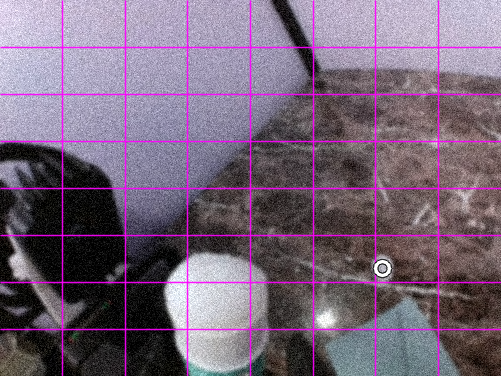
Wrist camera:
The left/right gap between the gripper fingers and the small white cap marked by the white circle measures 17.4 cm right.
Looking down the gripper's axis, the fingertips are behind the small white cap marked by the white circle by 16.1 cm.
